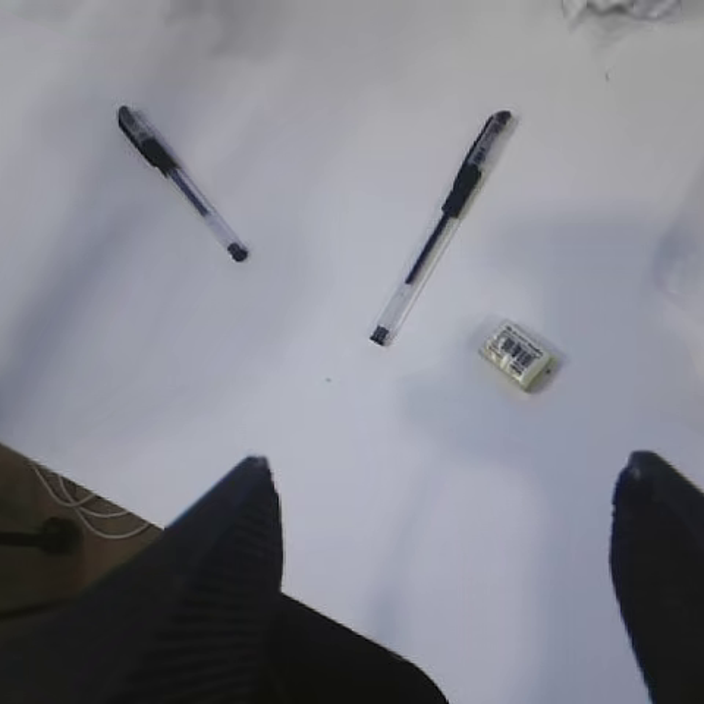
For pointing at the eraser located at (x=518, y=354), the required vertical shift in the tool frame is down.
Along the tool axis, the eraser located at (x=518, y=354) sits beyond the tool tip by 21.9 centimetres.
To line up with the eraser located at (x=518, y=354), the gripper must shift right.
